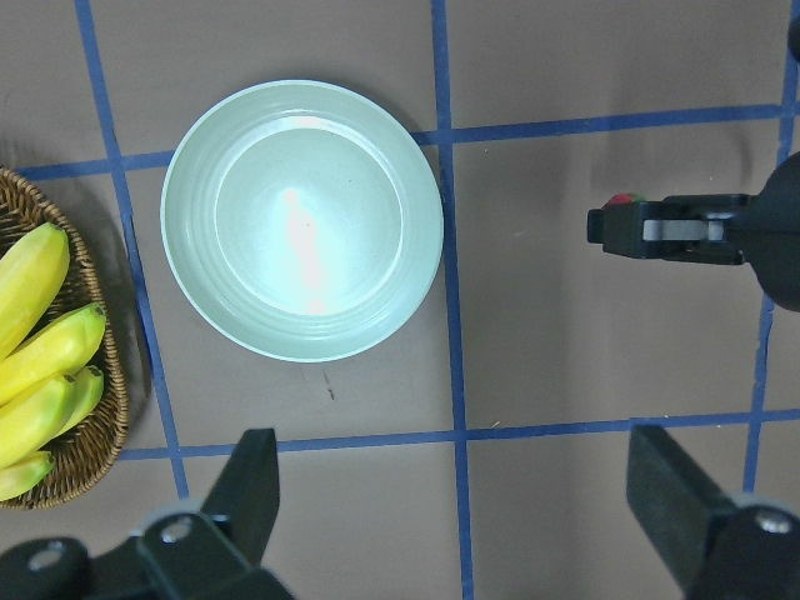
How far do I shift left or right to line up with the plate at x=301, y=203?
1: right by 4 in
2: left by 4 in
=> 2: left by 4 in
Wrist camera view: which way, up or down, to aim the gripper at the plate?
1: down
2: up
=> 2: up
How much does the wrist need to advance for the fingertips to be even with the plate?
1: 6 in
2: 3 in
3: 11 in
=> 3: 11 in
